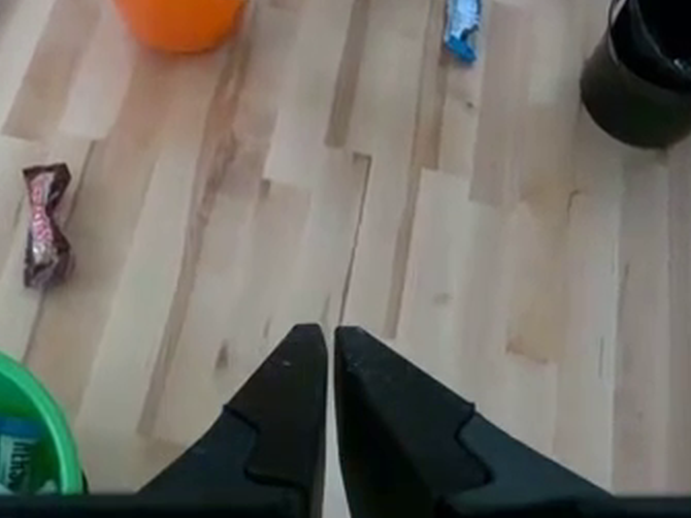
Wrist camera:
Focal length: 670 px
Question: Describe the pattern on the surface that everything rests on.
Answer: Wood grain in narrow strips

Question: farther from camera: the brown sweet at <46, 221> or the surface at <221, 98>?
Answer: The surface at <221, 98>.

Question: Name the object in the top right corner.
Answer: A black container

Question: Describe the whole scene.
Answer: A dark two-fingered gripper reaches over a pale wooden surface. A brown wrapped candy lies on the left and a blue wrapped one near the top. Parts of an orange object, a black container and a green container with something blue inside show around the edges.

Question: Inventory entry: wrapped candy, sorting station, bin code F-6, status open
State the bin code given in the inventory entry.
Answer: F-6

